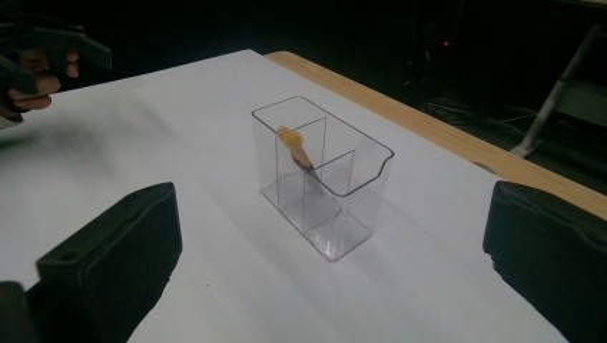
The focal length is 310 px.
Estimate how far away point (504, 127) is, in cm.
178.2
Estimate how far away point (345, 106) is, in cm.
52.0
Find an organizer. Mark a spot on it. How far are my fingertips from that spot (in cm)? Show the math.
Where the fingertips would meet: pixel (327, 189), depth ≈ 11.2 cm
Organizer: pixel (325, 196), depth ≈ 24.6 cm
Ahead = object depth − fingertip depth = 24.6 − 11.2 = 13.4 cm
Right of the fingertips ≈ 0.9 cm
Down from the fingertips ≈ 1.3 cm
Straight-line distance = √(ahead² + right² + down²) = √(13.4² + 0.9² + 1.3²) = 13.5 cm
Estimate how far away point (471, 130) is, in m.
1.75
